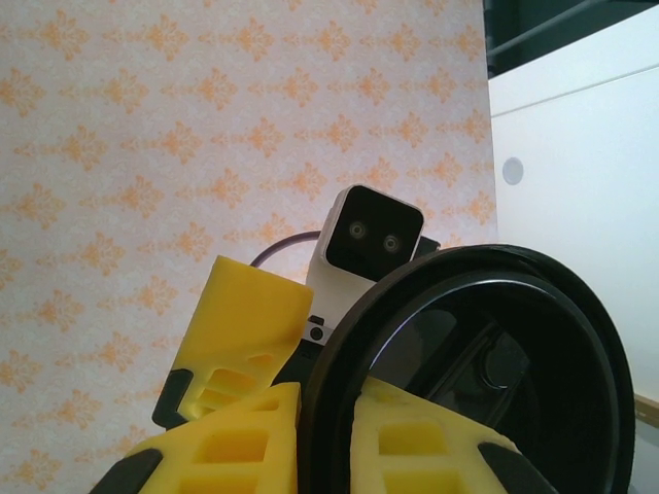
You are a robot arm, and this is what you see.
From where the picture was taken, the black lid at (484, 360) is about 0.11 meters away.
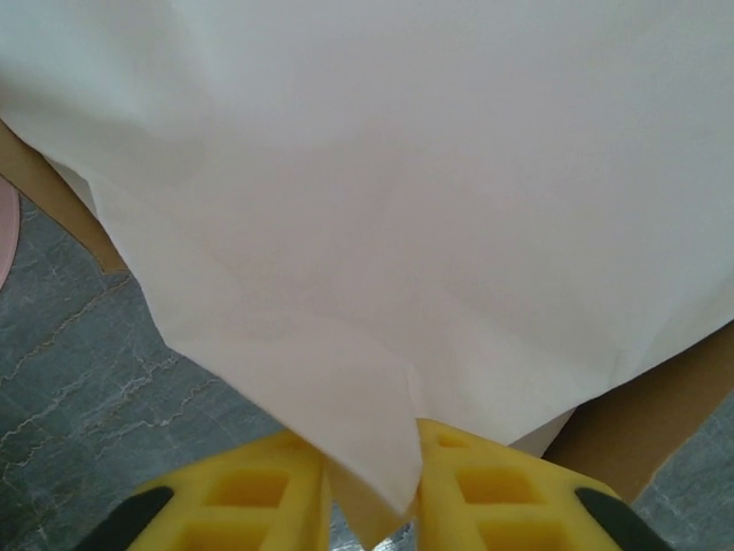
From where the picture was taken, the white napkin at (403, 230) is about 0.11 meters away.
